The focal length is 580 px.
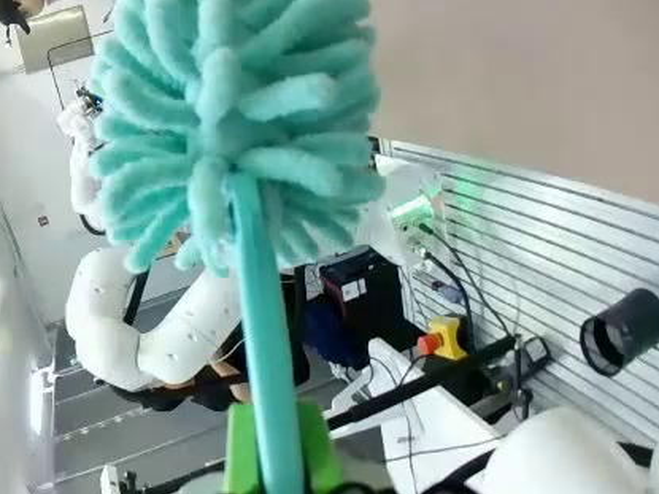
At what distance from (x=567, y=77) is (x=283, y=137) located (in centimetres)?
46.8

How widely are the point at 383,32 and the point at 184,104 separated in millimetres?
703

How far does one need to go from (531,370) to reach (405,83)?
0.52 m

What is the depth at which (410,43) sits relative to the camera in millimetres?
722

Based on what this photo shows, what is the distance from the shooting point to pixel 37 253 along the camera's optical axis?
552.9 cm

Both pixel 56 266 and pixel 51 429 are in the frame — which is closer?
pixel 51 429

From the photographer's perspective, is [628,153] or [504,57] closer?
[628,153]

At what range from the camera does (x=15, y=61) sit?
4.91 metres

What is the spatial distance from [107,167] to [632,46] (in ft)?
1.49

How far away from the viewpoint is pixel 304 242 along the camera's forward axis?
0.468 ft

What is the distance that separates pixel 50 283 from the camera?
5.64 meters

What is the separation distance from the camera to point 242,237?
12.4 cm

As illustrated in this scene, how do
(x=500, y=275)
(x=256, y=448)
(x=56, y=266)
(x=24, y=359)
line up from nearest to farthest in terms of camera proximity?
(x=256, y=448)
(x=500, y=275)
(x=24, y=359)
(x=56, y=266)

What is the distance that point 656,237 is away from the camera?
0.48m

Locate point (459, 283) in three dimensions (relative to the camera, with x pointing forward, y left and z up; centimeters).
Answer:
(106.8, -24.8, -6.8)

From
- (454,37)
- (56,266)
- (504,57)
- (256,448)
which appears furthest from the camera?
(56,266)

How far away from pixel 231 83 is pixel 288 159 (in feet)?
0.07

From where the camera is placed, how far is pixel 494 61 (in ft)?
1.95

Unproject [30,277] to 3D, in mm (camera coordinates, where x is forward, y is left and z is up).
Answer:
(5556, 3188, -312)

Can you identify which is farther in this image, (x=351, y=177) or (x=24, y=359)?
(x=24, y=359)

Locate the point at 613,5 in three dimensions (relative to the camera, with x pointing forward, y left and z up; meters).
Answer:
(0.421, -0.248, 0.205)

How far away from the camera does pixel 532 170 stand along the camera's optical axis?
24.06 inches

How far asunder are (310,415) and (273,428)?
0.062 ft
